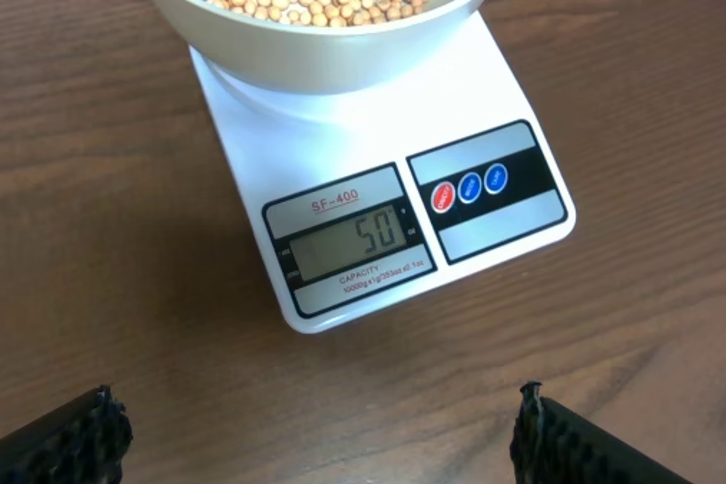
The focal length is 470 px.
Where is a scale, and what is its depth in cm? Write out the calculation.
Pixel: (401, 186)
Edges: (242, 196), (522, 93)
Apparent span = sqrt((522 - 242)**2 + (196 - 93)**2) = 298 px
True span ~ 14.9 cm
Distance from the camera = focal length * true span / apparent span = 470 * 14.9 / 298 = 23.5 cm
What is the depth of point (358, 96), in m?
0.221
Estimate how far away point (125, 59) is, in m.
0.252
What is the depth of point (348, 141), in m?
0.222
